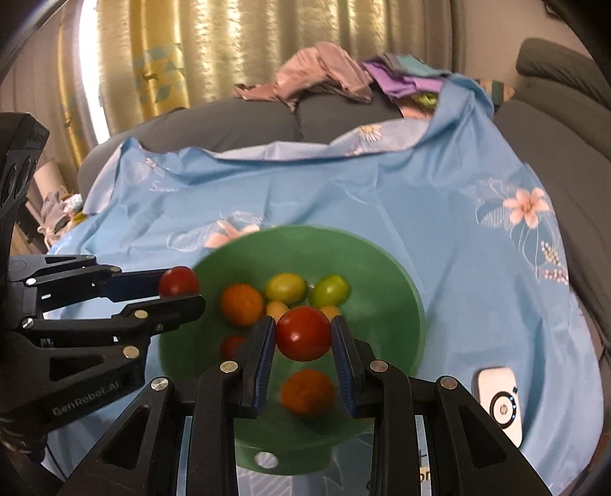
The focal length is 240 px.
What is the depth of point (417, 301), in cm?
15.8
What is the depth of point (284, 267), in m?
0.256
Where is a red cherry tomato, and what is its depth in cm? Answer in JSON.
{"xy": [304, 329], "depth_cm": 11.5}
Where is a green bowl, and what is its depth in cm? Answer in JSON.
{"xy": [382, 309], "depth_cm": 20.9}
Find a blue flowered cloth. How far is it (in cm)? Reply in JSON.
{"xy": [440, 192], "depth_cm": 44.5}
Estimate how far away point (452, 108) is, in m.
0.375
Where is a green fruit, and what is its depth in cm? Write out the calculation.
Position in the image: (287, 288)
Endpoints: (266, 283), (306, 293)
Size in pixels = √((306 - 266)² + (293 - 283)²) = 41 px
Physical size ≈ 4.4 cm
Depth = focal length × physical size / size in pixels = 240 × 4.4 / 41 = 25.8 cm
